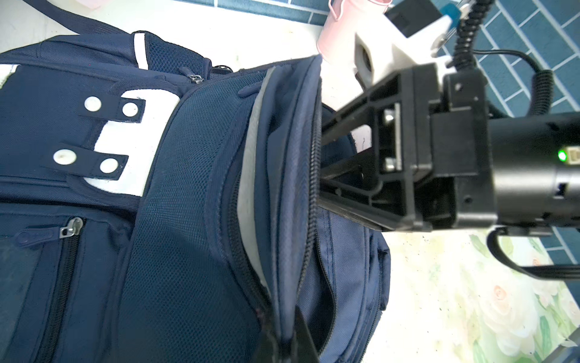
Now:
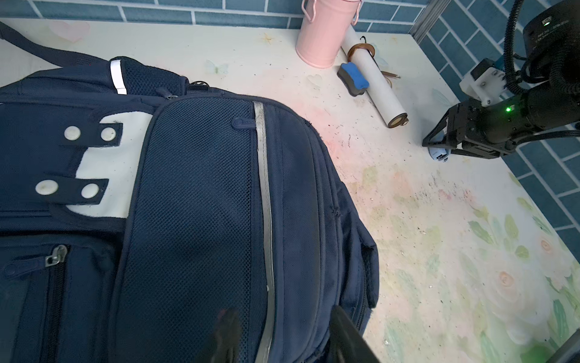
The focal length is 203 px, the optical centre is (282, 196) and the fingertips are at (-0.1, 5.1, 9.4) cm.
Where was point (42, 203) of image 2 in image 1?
[60, 172]
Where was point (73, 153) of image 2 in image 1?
[93, 125]
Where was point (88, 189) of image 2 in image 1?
[107, 164]
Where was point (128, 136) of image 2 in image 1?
[151, 114]
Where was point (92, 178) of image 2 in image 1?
[112, 153]
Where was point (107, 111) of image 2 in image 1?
[130, 86]
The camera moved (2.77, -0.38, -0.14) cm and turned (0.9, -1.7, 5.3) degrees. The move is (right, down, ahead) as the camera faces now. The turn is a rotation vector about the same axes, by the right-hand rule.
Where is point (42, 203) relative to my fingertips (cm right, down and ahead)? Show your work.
Match in image 1: (60, 172)
Lens distortion: small
With the camera's turn undone = (60, 172) rotated by (-0.9, 1.7, -5.3) degrees = (72, 196)
Parallax in x = 72 - 42 = 30 px
Pixels from centre = 72 - 282 = -210 px
Depth = (focal length * move right - pixels from centre * move ahead) / parallax = (203 * 2.77 - (-210) * (-0.14)) / 30 = (562.31 - 29.4) / 30 = 532.91 / 30 = 17.8 cm
Right of the camera: about -21.1 cm
Down from the camera: about 0.4 cm
Offset = (right, down, depth) - fingertips = (-21.1, 0.4, 17.8) - (-0.1, 5.1, 9.4) = (-21.0, -4.7, 8.4) cm
Would closing now pinch that exact spot? no
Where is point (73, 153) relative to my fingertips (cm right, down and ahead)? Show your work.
Match in image 1: (93, 125)
Lens distortion: small
With the camera's turn undone = (93, 125) rotated by (-0.9, 1.7, -5.3) degrees = (99, 147)
Parallax in x = 99 - 73 = 26 px
Pixels from centre = 99 - 282 = -183 px
Depth = (focal length * move right - pixels from centre * move ahead) / parallax = (203 * 2.77 - (-183) * (-0.14)) / 26 = (562.31 - 25.62) / 26 = 536.69 / 26 = 20.6 cm
Right of the camera: about -21.2 cm
Down from the camera: about -4.2 cm
Offset = (right, down, depth) - fingertips = (-21.2, -4.2, 20.6) - (-0.1, 5.1, 9.4) = (-21.1, -9.3, 11.2) cm
Would closing now pinch that exact spot? no
